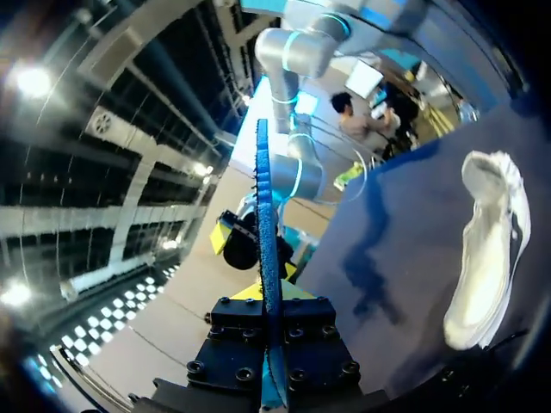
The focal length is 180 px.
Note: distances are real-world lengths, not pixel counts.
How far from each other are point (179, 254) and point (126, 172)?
13.053 ft

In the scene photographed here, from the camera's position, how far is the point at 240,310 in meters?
0.071

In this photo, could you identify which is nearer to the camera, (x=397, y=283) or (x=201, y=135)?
(x=397, y=283)

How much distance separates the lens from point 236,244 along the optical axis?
311 mm

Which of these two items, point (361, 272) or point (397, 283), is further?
point (361, 272)

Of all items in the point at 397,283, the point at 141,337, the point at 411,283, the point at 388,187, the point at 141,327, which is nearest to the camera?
the point at 411,283

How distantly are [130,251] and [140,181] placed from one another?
2.324 metres

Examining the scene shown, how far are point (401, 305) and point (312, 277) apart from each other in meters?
0.566

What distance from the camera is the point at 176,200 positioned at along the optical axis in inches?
217.87

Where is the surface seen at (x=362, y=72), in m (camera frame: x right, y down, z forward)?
(1.148, -1.801, 1.648)

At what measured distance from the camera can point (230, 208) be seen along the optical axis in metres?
2.453

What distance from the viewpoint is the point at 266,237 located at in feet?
0.277

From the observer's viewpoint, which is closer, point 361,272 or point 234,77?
point 361,272

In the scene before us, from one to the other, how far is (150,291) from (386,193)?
253.53 inches

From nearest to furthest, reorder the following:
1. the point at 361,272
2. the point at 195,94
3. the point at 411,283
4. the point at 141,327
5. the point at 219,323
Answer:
the point at 219,323, the point at 411,283, the point at 361,272, the point at 141,327, the point at 195,94

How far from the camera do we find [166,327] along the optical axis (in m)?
1.498

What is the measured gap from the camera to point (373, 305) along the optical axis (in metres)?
0.349

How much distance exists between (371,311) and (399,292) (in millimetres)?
87

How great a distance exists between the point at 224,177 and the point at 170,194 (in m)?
3.773

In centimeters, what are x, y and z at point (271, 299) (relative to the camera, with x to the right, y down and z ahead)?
(-0.1, 4.0, 7.6)

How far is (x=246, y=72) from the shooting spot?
4628mm

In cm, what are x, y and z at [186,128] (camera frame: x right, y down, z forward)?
(-244.3, -230.1, 429.8)

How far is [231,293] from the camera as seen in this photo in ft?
8.073
